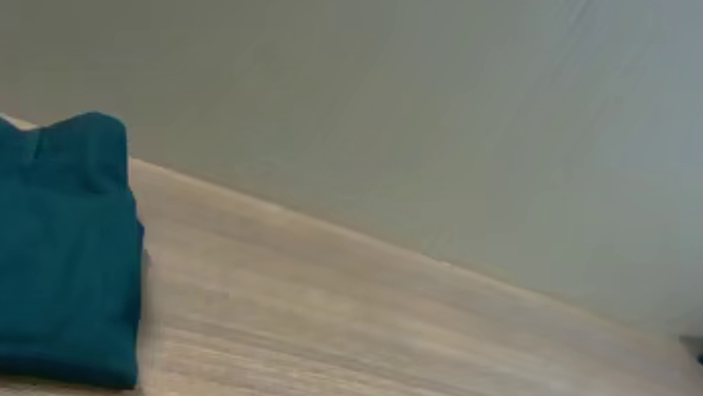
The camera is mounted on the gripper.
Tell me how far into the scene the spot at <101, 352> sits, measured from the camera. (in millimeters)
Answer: approximately 320 millimeters
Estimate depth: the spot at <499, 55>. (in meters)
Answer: approximately 0.599 meters
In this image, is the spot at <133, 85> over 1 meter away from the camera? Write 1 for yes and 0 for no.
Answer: 0
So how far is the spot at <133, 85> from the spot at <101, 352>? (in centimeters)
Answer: approximately 31.0 centimeters
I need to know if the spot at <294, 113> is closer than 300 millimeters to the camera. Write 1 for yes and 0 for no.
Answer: 0
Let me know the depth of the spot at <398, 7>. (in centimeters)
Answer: approximately 56.6 centimeters
